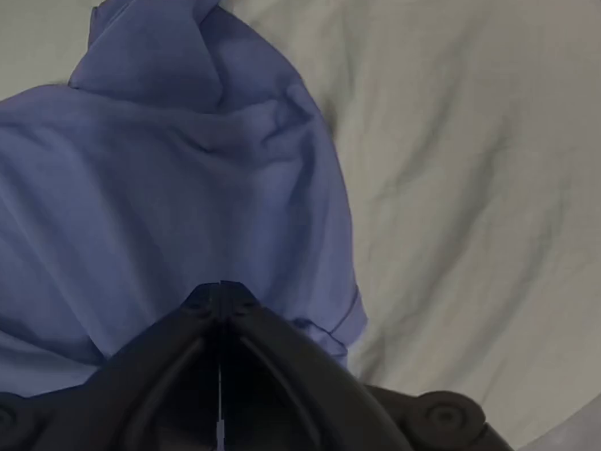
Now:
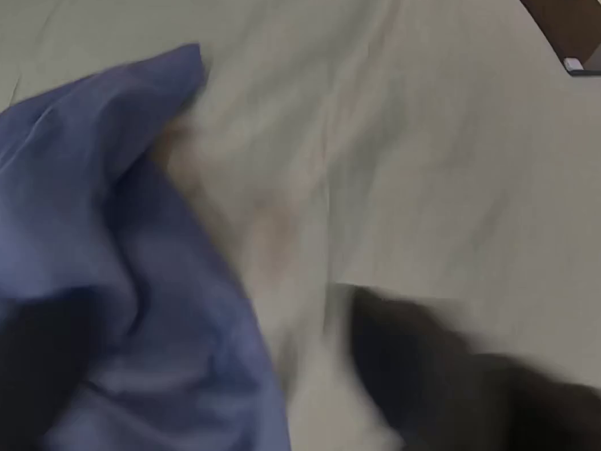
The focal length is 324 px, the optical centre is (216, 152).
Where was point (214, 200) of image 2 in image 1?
[266, 26]
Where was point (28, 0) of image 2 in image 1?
out of view
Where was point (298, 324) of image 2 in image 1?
[333, 91]
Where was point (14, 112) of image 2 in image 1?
[113, 2]
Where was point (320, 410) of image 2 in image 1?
[360, 156]
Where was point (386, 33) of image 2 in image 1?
out of view
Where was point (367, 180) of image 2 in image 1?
[366, 10]
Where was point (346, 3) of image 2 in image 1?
out of view
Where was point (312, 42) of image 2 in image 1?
out of view
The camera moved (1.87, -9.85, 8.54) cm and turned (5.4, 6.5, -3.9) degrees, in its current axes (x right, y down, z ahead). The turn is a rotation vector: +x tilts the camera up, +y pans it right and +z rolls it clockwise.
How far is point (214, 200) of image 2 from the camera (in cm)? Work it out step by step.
In image 1: (266, 26)
Lens distortion: too large to triangulate
Depth ≈ 16.7 cm
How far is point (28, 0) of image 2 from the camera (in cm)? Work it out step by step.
In image 1: out of view, so can't triangulate
Depth ≈ 25.4 cm
